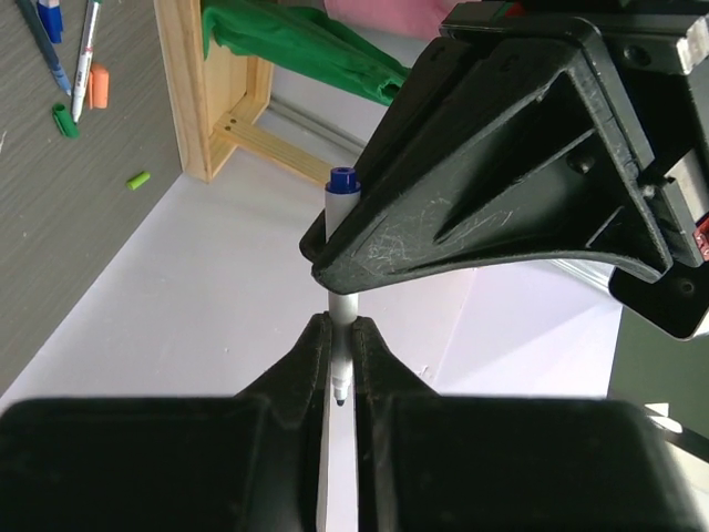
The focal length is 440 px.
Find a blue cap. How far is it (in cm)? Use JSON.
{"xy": [343, 177], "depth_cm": 11.8}
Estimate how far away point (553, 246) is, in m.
0.137
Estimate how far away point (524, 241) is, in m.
0.139
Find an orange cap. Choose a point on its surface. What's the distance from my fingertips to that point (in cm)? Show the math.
Where the fingertips would meet: pixel (342, 323), depth ≈ 14.9 cm
Orange cap: pixel (96, 93), depth ≈ 45.6 cm
Ahead = object depth - fingertip depth = 45.6 - 14.9 = 30.7 cm
Right of the fingertips ≈ -26.4 cm
Down from the fingertips ≈ -20.6 cm
Straight-line distance = √(ahead² + right² + down²) = √(30.7² + (-26.4)² + (-20.6)²) = 45.4 cm
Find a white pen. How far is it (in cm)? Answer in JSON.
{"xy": [90, 27], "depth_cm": 41.6}
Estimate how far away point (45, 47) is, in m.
0.381
